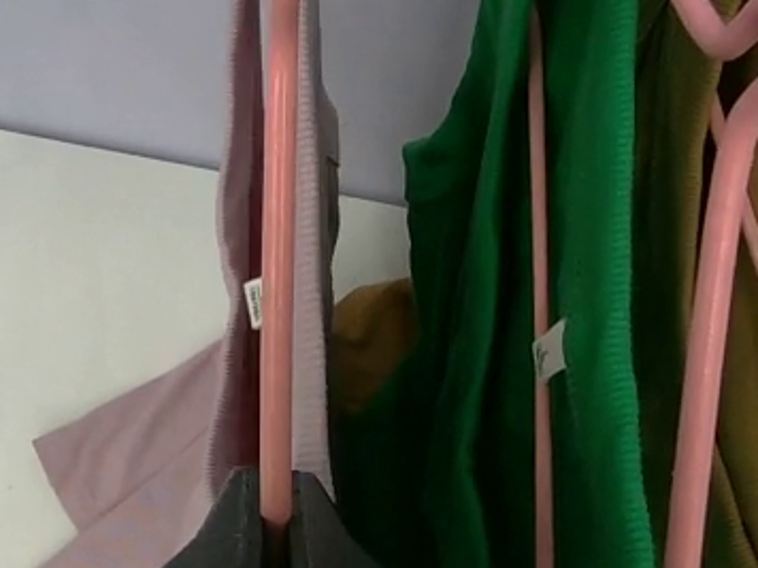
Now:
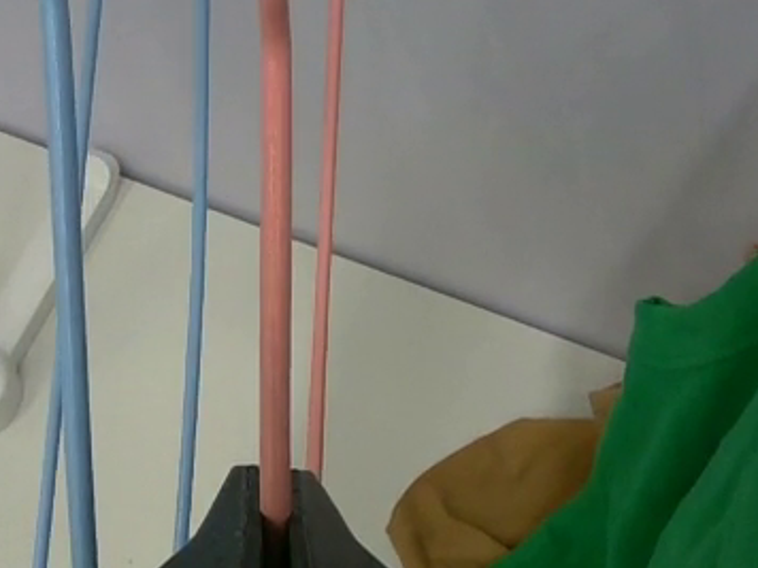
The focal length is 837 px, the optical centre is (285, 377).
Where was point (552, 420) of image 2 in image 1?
[383, 284]
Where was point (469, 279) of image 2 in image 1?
hidden
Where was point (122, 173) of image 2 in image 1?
out of view
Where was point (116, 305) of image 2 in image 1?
out of view
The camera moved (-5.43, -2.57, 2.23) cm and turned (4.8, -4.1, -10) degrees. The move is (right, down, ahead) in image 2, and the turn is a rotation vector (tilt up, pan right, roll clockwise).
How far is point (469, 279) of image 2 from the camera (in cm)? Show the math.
Match in image 1: hidden, so can't triangulate
Estimated depth ≈ 53.1 cm
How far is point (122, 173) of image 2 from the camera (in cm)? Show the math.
Match in image 1: out of view, so can't triangulate
Estimated depth ≈ 60.5 cm
